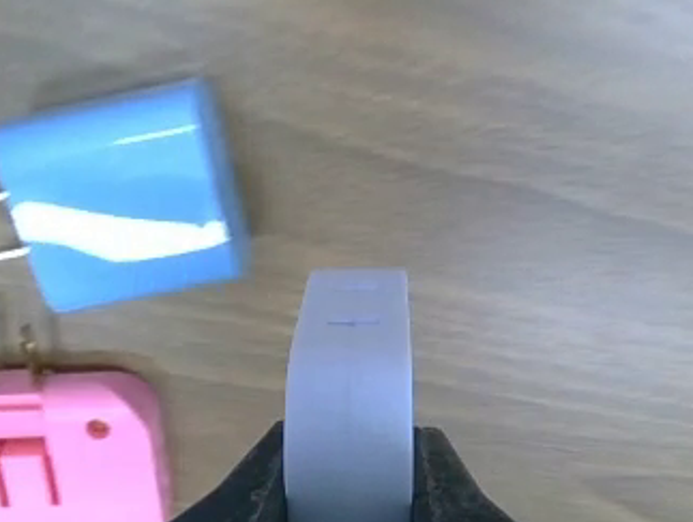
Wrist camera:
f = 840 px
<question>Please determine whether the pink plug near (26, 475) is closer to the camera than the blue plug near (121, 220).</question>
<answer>No.</answer>
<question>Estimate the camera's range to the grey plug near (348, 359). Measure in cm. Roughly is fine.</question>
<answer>11</answer>
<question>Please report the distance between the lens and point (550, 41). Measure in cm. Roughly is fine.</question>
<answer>20</answer>
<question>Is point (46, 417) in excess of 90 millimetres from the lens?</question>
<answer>Yes.</answer>
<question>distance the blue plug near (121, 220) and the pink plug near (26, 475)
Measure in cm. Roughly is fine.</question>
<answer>8</answer>
